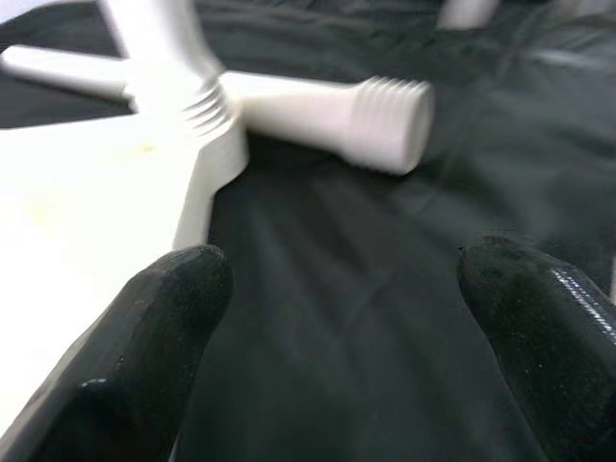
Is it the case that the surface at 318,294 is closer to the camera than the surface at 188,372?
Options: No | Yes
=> No
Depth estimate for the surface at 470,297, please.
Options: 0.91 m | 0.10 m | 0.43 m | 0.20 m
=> 0.10 m
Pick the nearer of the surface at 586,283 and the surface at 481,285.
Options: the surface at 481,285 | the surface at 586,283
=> the surface at 586,283
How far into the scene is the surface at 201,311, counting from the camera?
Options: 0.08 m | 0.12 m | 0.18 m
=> 0.08 m
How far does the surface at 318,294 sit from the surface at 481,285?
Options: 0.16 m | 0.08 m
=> 0.08 m
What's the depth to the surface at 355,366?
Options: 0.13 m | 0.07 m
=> 0.13 m
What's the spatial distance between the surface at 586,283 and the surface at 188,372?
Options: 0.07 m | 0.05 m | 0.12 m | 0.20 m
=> 0.07 m
